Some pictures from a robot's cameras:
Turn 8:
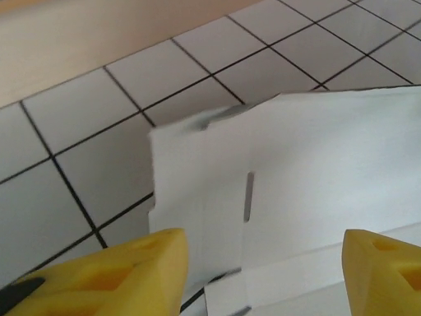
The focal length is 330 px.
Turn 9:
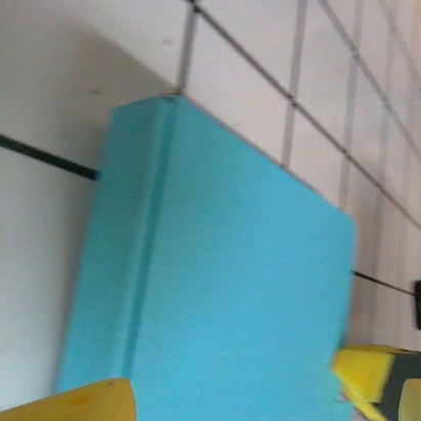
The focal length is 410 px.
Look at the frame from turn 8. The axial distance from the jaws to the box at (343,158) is 115 millimetres.
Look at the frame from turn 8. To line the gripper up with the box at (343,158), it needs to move 54 millimetres right.
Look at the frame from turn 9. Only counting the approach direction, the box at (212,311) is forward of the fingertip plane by 67 millimetres.
